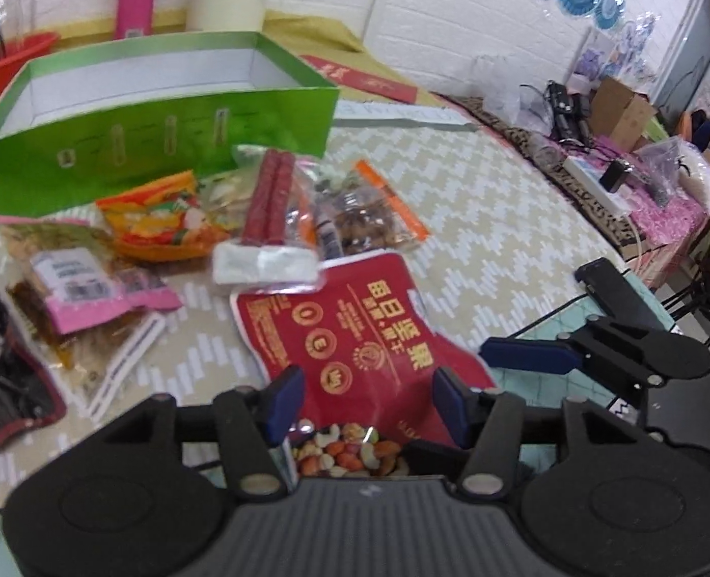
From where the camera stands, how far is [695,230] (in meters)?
1.174

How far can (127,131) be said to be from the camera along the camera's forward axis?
0.198 m

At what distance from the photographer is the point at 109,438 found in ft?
0.219

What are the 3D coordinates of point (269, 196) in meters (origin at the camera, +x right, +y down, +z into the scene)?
(-0.048, -0.051, 0.205)

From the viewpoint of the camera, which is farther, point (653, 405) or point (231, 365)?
point (231, 365)

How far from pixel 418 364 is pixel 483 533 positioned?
0.126 meters

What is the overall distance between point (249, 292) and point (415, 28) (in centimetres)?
83.0

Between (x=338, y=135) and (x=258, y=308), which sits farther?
(x=338, y=135)

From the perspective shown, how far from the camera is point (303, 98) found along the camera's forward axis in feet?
0.834

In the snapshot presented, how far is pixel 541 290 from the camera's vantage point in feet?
0.890

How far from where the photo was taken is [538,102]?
860 mm

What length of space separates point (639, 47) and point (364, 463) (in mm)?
1932

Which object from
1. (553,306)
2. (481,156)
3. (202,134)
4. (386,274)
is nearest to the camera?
(386,274)

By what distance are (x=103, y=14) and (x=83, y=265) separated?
602 millimetres

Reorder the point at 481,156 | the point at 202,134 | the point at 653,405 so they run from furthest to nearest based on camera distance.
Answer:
the point at 481,156, the point at 202,134, the point at 653,405

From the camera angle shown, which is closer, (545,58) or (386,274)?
(386,274)

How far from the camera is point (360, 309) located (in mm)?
183

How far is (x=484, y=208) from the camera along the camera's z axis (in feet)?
1.097

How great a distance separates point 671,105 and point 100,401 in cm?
288.2

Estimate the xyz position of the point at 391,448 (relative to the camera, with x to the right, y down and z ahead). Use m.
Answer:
(0.015, 0.070, 0.156)

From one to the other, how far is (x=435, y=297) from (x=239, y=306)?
0.404ft

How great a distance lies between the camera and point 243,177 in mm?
223

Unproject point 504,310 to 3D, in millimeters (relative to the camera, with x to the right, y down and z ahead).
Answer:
(102, 15, 245)
